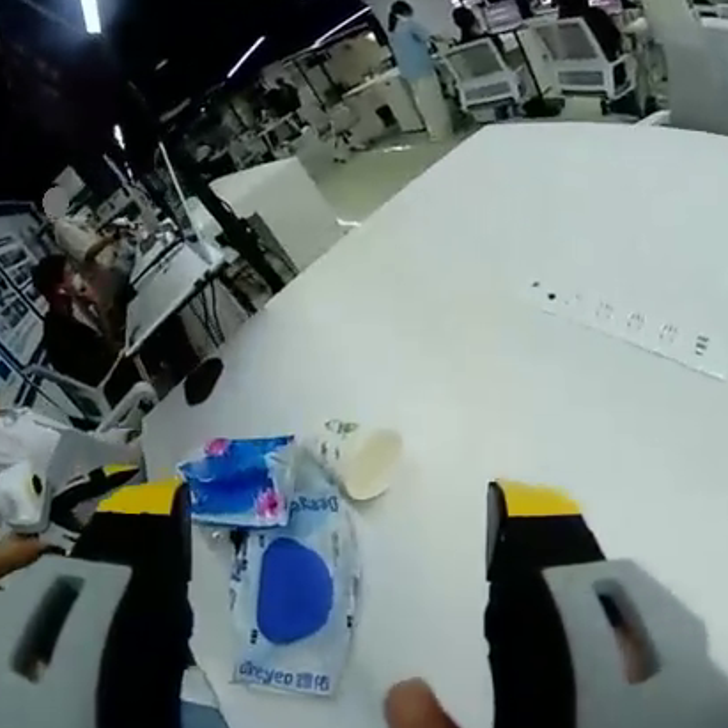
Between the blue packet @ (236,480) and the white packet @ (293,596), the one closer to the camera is the white packet.
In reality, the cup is 67 mm wide.
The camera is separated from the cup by 316 mm.
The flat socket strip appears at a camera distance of 301 mm.
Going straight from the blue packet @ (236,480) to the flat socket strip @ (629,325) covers 439 mm.
